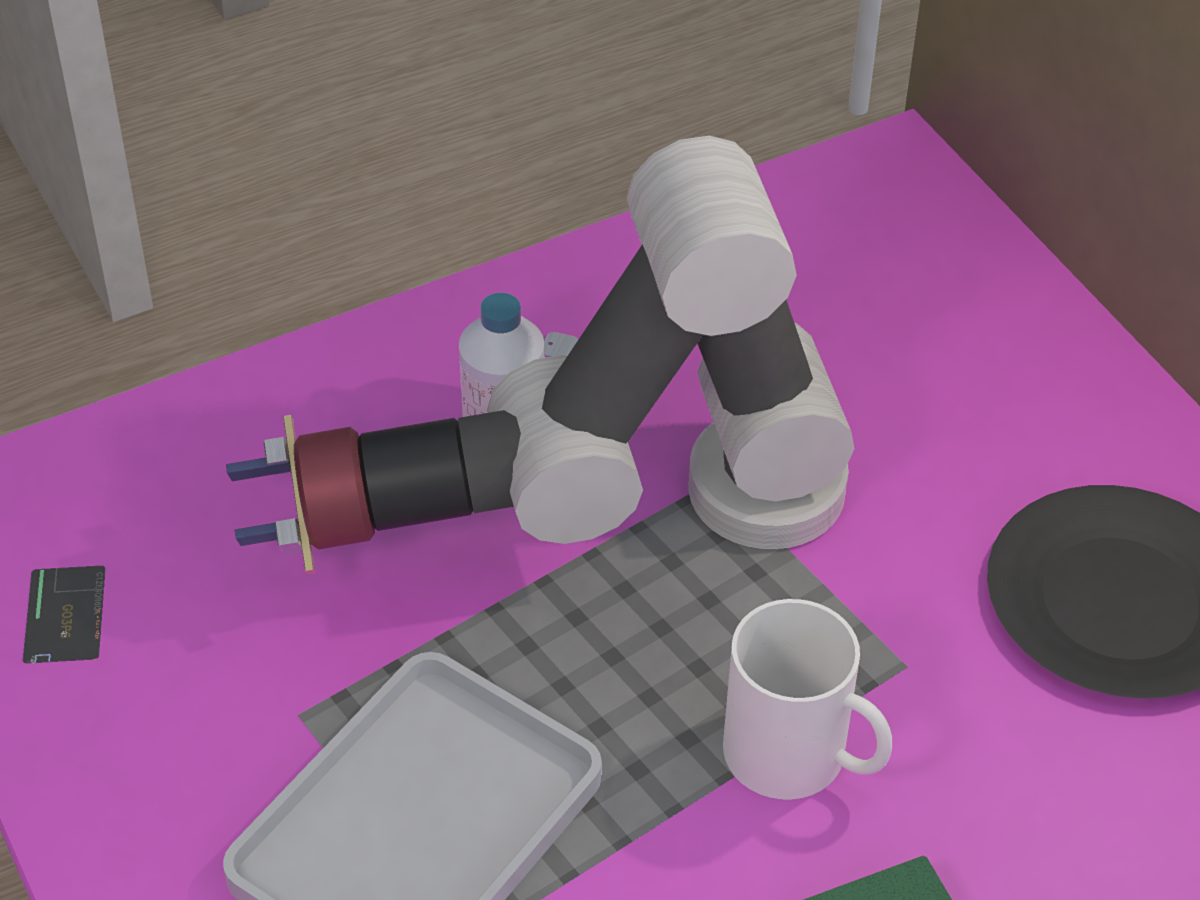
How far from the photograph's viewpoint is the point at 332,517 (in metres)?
1.618

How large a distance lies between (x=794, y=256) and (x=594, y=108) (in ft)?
4.602

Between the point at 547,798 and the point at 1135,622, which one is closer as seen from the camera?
the point at 547,798

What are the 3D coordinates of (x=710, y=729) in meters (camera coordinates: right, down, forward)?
(0.077, 0.195, 1.636)

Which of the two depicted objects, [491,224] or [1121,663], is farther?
[491,224]

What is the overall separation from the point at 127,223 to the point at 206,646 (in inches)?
52.64

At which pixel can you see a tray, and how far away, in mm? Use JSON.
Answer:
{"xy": [420, 797], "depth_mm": 1592}

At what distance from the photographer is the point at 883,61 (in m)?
3.390

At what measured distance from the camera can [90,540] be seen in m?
1.744

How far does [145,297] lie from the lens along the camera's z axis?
9.878 feet

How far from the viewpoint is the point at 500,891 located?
5.017ft

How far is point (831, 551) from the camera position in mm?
1746

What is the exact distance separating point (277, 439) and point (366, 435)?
64 millimetres

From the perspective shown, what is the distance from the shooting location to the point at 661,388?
160.7 cm

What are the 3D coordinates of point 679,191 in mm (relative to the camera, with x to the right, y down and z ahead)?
(52, -170, 1537)

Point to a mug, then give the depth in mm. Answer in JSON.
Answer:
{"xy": [789, 729], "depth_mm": 1537}

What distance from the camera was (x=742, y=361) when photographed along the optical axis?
161.7 centimetres

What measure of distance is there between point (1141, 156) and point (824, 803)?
1.880 ft
